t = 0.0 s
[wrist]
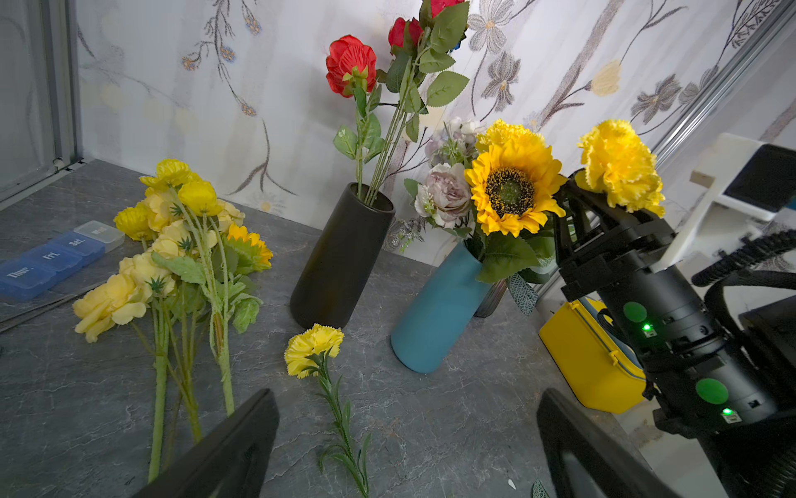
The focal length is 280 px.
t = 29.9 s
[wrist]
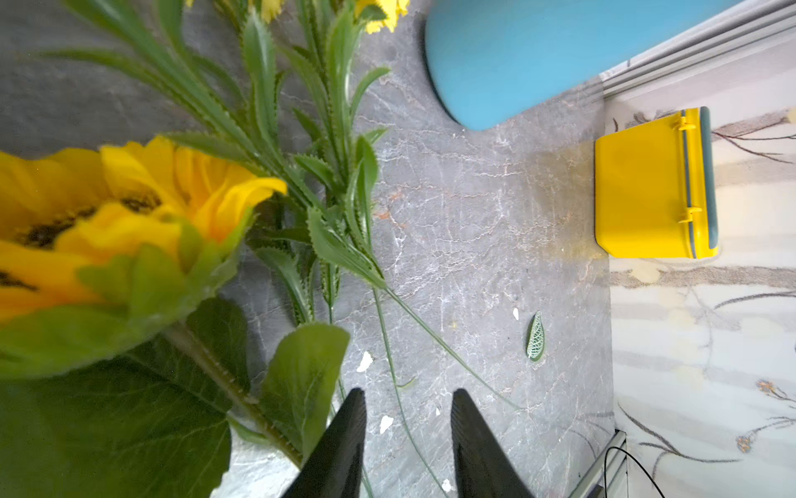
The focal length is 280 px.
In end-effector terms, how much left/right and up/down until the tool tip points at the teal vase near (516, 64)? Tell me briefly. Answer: 7.0 centimeters right and 10.4 centimeters up, roughly.
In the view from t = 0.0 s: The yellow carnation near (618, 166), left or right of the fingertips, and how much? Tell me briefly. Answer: For the yellow carnation near (618, 166): 17.2 centimeters right.
